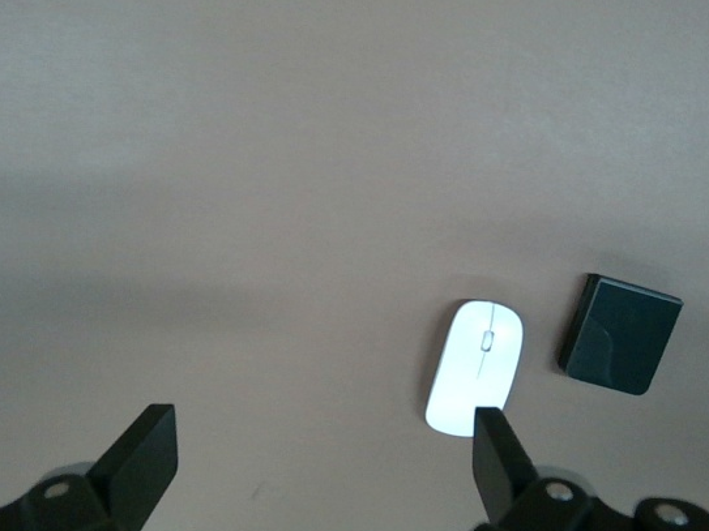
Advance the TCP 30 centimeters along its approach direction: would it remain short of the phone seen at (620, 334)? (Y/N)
N
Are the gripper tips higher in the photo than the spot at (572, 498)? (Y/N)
Y.
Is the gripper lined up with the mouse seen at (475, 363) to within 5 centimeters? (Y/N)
N
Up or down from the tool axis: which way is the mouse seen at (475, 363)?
For pointing at the mouse seen at (475, 363), the required vertical shift in the gripper frame is down.
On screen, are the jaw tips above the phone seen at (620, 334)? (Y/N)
N.
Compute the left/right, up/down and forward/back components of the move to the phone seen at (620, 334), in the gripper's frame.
Move 21.5 centimeters right, 2.9 centimeters down and 22.5 centimeters forward.
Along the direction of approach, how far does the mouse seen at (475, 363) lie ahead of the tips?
21.0 centimeters along the approach axis.
